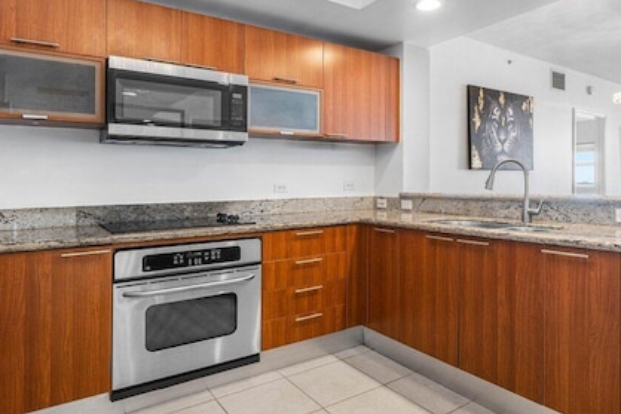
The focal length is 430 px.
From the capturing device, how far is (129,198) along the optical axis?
279 centimetres

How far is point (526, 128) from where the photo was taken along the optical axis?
14.8 ft

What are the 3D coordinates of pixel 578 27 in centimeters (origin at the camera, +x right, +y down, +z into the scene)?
(253, -169, 377)

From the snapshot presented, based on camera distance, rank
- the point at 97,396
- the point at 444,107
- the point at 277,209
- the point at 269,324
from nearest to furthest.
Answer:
1. the point at 97,396
2. the point at 269,324
3. the point at 277,209
4. the point at 444,107

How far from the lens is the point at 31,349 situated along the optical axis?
2.05 metres

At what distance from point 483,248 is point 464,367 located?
644 millimetres

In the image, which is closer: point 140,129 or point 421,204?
point 140,129

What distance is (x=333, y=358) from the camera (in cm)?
288

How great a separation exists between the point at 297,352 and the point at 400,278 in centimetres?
79

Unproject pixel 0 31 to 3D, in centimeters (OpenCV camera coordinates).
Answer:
(-145, -83, 213)

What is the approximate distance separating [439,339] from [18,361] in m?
1.99

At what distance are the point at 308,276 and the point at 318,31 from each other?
1877mm

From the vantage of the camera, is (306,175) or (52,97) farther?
(306,175)

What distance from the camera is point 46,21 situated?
7.25 ft

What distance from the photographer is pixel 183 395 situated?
245 cm

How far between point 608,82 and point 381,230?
196 inches

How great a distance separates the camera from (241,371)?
2.64 m

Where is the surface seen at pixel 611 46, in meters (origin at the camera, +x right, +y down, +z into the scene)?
(3.25, -1.73, 4.30)

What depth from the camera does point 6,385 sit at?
2023mm

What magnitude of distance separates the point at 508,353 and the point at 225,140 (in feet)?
6.24

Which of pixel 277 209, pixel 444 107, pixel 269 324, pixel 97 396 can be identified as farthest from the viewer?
pixel 444 107

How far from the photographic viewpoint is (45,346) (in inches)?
81.7

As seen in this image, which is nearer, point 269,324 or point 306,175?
point 269,324
